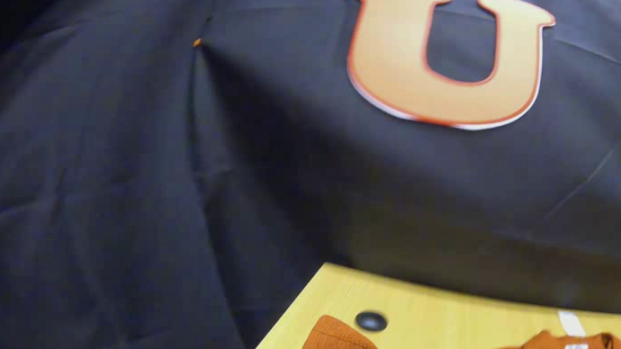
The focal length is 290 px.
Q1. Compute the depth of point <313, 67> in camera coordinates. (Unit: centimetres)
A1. About 43.8 cm.

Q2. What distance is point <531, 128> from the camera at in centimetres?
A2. About 32.4 cm.

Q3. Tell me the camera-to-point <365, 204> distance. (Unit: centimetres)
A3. About 47.9 cm.

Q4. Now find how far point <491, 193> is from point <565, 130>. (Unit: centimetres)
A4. About 16.8 cm.

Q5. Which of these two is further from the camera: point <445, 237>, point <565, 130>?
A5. Point <445, 237>.

